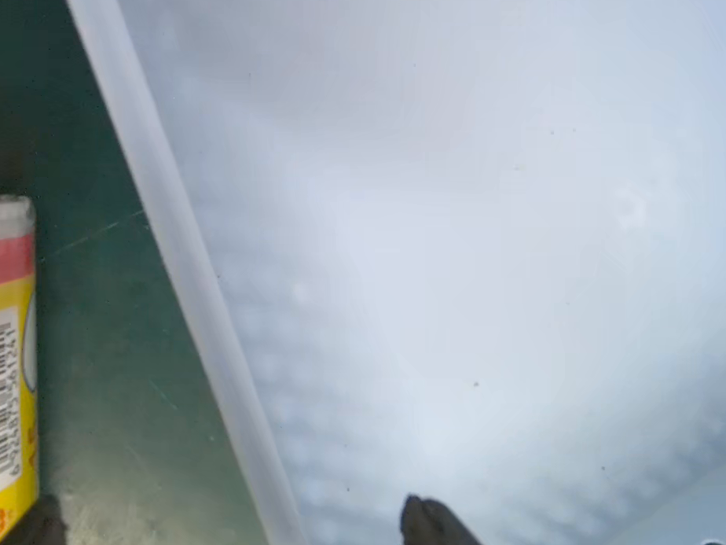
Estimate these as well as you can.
farthest of pixel (97,95) and pixel (411,321) = Pixel (411,321)
pixel (86,299) depth (from camera) = 14.0 cm
camera range to pixel (588,294) = 21.5 cm
camera proximity pixel (205,529) vs pixel (458,445) = Pixel (205,529)
